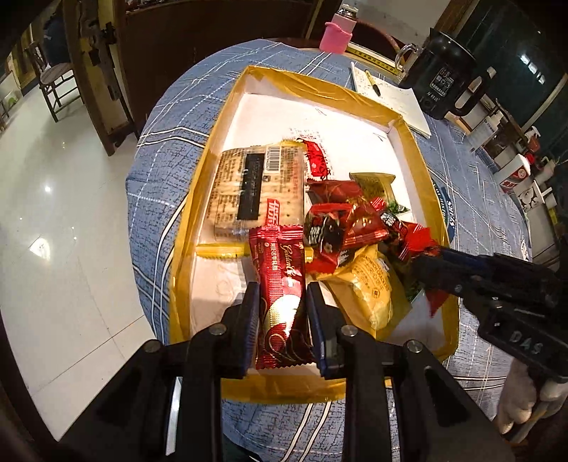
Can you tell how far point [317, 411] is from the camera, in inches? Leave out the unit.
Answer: 5
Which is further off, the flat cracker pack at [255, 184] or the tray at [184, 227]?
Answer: flat cracker pack
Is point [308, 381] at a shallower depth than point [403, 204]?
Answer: yes
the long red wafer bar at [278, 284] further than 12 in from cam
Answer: no
